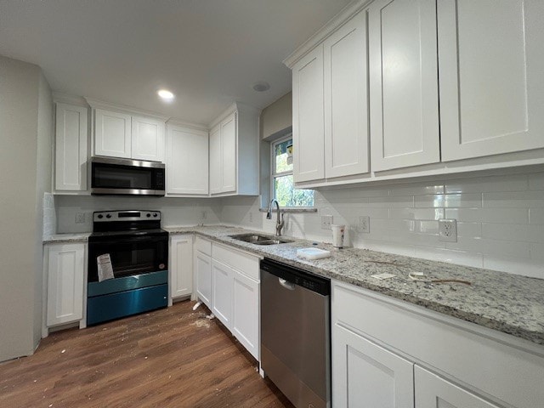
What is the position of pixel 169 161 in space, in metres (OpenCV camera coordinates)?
(-1.38, -0.58, 2.97)

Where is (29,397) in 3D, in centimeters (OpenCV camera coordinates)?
(-156, 125, 142)

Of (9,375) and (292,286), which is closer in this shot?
(292,286)

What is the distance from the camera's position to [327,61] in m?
1.48

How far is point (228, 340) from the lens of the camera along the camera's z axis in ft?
6.66

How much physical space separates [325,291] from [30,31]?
253cm

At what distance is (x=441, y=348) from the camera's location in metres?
0.72

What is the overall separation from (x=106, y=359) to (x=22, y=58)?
99.3 inches

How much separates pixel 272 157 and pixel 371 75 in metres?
1.66

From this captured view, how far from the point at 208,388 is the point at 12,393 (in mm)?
1292

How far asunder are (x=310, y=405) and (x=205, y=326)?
142cm

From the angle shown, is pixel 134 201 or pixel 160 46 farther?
pixel 134 201

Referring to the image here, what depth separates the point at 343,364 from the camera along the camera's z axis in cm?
102

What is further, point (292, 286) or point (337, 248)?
point (337, 248)

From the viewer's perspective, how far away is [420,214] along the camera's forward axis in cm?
131

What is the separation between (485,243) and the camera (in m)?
1.08

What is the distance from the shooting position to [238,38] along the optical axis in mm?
1584

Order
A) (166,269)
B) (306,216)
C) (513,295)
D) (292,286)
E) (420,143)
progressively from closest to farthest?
1. (513,295)
2. (420,143)
3. (292,286)
4. (306,216)
5. (166,269)

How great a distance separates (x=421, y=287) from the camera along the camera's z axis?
0.83m

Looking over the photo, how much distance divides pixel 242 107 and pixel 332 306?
2322mm

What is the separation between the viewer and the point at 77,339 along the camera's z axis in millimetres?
2057

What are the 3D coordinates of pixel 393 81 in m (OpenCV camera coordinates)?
(0.63, -0.63, 1.14)

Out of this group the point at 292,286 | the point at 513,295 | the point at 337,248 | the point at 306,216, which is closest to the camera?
the point at 513,295
